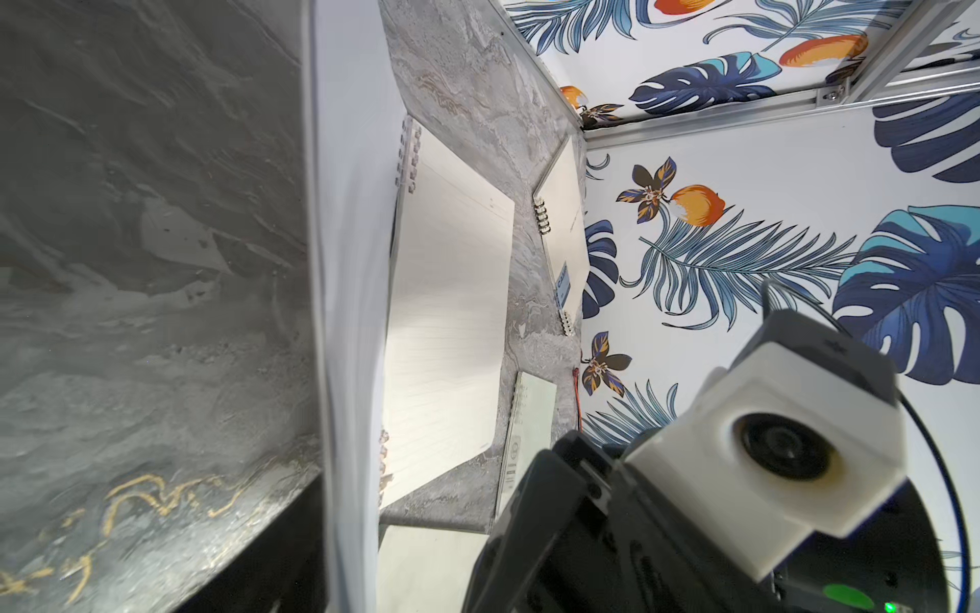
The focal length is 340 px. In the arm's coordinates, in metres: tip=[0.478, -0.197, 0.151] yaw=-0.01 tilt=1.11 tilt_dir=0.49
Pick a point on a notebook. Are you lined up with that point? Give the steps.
Notebook: at (454, 218)
Going straight down, the gripper lands at: (235, 400)
Error right in the image ~ 0.173 m
Error up in the image ~ 0.107 m
Image right, in the arm's axes = (cos(yaw), sin(yaw)) = (cos(-0.01), sin(-0.01)) = (1.000, -0.010)
Image up, in the arm's axes = (-sin(yaw), cos(yaw)) = (0.010, 1.000)
Move = error right * image right + error up * image up = 0.173 * (1.000, -0.010) + 0.107 * (0.010, 1.000) = (0.174, 0.105) m
Goal = tip + move = (0.478, -0.197) + (0.174, 0.105) = (0.652, -0.092) m
Length of the move = sqrt(0.174**2 + 0.105**2) = 0.203 m
Lined up (within 0.02 m)? 0.203 >= 0.02, so no
